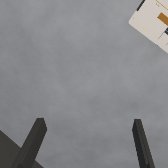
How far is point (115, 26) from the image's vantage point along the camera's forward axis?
0.18 meters

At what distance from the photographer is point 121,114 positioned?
238mm

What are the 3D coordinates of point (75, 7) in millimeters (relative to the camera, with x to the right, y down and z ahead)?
(-11, -104, 189)

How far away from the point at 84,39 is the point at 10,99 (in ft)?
0.63

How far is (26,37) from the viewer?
227mm

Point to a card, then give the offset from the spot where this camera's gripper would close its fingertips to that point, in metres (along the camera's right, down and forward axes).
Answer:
(167, 24), offset (0.105, -0.113, 0.049)

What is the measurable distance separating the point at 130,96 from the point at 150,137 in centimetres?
9.8

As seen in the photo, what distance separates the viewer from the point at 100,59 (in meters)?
0.21

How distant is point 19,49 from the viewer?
9.38 inches

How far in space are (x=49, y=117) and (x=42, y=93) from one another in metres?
0.06

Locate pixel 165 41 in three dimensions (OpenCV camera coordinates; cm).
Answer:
(11.3, -5.9, 17.1)

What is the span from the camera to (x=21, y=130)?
32.0 cm

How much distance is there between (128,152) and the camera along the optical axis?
0.27 meters

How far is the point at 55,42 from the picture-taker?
0.713 ft
